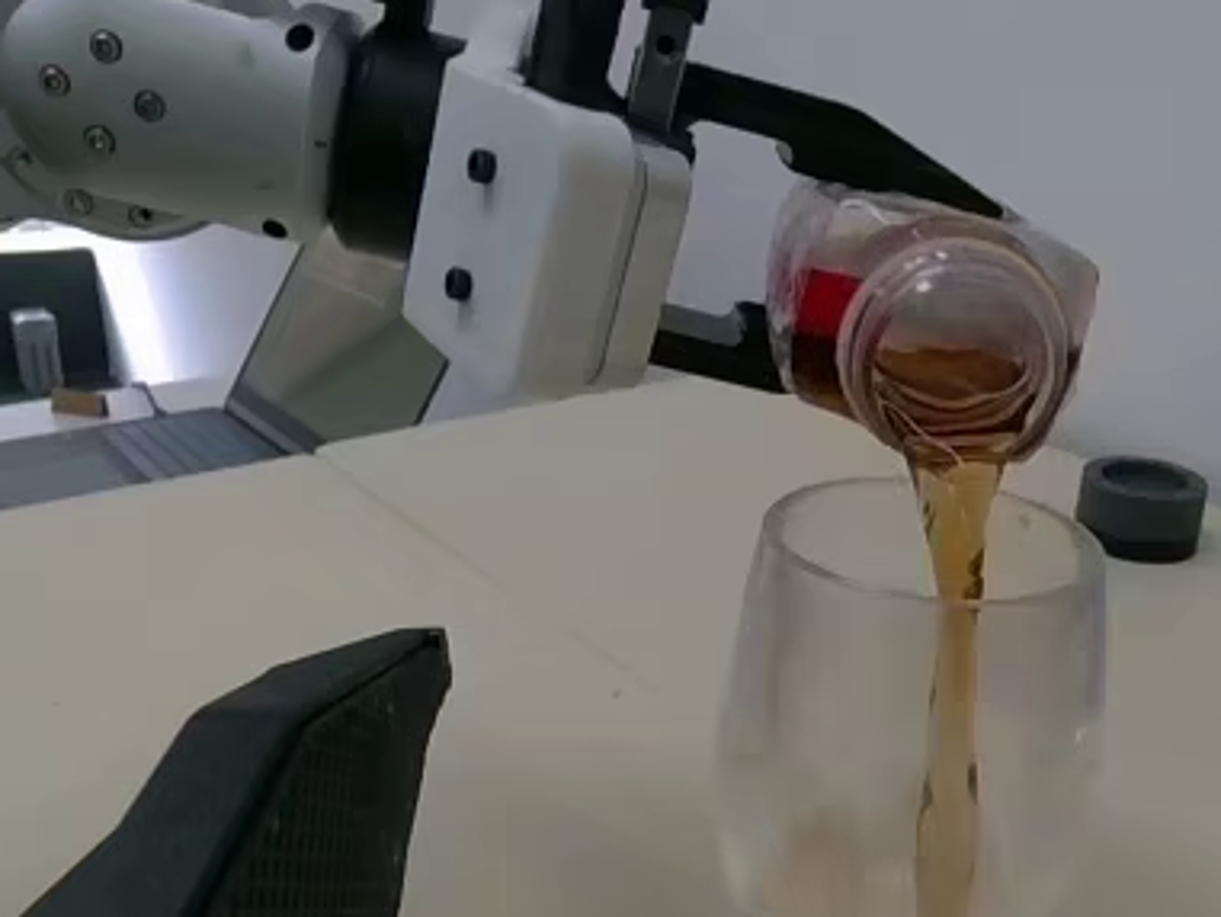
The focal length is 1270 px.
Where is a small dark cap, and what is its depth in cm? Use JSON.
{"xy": [1142, 504], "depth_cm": 65.5}
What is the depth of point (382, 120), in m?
0.248
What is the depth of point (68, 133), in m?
0.247
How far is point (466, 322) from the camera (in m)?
0.228
